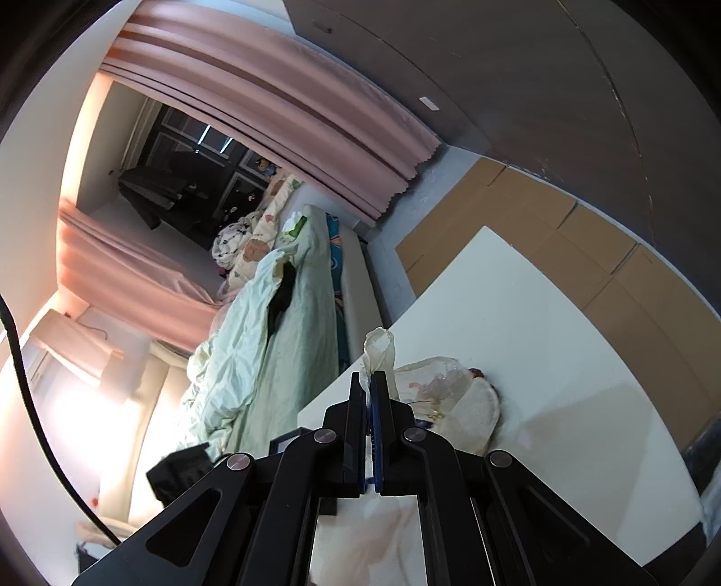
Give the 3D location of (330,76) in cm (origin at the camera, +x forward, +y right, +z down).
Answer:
(108.5, -18.0, -124.1)

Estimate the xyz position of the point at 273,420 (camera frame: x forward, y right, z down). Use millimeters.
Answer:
(571, -204, 248)

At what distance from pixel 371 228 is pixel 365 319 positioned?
3.208 feet

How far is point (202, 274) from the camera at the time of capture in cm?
209.8

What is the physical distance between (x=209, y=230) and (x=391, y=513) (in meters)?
2.448

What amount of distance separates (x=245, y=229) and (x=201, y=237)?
0.427m

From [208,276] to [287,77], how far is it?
69.33 inches

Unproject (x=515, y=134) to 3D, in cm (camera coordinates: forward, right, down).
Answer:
(65.5, 47.8, -55.6)

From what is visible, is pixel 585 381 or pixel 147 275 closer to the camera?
pixel 585 381

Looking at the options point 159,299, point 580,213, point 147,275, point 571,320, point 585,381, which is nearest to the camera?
point 585,381

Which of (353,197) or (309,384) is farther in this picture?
(353,197)

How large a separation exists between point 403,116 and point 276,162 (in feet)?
2.525

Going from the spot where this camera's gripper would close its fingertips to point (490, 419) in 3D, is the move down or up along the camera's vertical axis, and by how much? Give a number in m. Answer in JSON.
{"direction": "down", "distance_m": 0.049}

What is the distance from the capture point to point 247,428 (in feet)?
2.296

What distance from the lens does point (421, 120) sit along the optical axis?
4.406 ft

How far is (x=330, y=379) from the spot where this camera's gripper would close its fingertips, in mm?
518

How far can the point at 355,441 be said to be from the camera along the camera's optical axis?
7.9 cm

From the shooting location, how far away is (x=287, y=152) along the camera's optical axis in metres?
1.327

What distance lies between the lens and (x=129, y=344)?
1979 mm

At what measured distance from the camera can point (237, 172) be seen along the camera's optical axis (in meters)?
2.258

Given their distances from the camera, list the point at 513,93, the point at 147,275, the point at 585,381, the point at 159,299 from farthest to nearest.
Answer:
the point at 159,299, the point at 147,275, the point at 513,93, the point at 585,381

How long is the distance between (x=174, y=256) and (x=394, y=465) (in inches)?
99.30

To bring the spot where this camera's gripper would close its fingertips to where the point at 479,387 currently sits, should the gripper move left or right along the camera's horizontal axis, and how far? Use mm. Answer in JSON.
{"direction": "right", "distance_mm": 96}

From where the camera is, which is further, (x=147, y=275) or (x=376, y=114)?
(x=147, y=275)

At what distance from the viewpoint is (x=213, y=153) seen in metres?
2.079

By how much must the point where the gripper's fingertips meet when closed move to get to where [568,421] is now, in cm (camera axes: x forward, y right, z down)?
(1.5, 14.1, 4.1)

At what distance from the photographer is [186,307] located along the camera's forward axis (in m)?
1.954
